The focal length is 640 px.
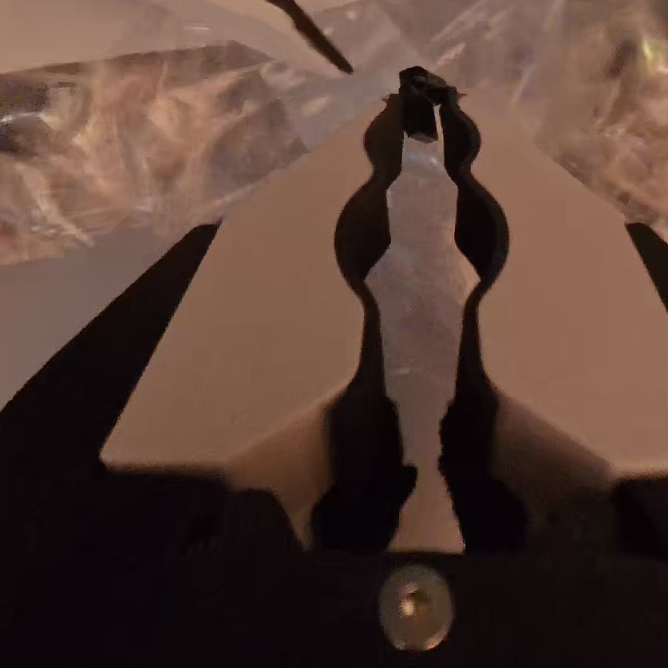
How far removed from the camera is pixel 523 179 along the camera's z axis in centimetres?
9.8

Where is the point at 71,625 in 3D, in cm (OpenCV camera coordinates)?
(-1.9, 2.0, 5.9)

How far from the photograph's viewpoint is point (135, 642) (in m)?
0.058

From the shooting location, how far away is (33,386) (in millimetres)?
80

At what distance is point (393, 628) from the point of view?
0.184 feet

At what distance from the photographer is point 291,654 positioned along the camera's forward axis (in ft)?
0.182

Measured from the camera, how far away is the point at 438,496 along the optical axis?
196mm

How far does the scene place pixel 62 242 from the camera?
0.637 ft

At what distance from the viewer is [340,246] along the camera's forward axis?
0.301ft

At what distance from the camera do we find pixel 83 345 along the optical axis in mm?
83
